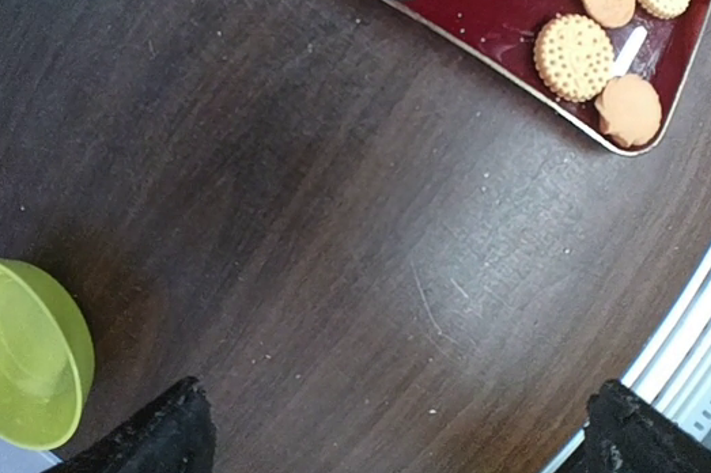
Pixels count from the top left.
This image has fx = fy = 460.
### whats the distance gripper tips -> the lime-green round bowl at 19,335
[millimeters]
259 mm.

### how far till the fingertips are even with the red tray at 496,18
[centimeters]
18.7 cm.

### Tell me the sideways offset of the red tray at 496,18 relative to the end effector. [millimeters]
Right: 52 mm.

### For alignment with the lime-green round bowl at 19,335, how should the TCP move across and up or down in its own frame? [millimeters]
Left: 231 mm; down: 85 mm.

